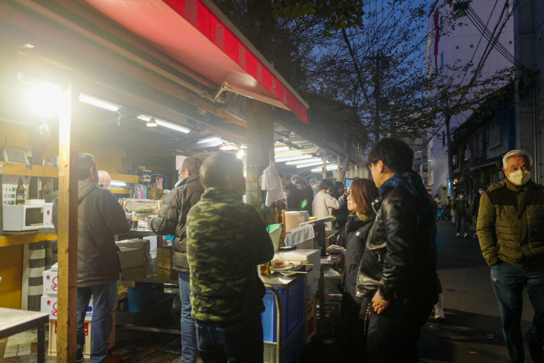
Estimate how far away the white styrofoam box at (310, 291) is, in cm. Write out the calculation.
Endpoints: (316, 281), (304, 299)
Physical span ≈ 25.3 cm
Apparent span = √((316 - 304)² + (299 - 281)²) = 22 px
Focal length ≈ 350 px
Distance = focal length · physical span / apparent span = 350 · 25.3 / 22 = 402.5 cm
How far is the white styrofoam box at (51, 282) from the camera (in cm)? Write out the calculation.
Endpoints: (50, 269), (50, 294)
Physical span ≈ 31.0 cm
Apparent span = 294 - 269 = 25 px
Distance = focal length · physical span / apparent span = 350 · 31.0 / 25 = 434.0 cm
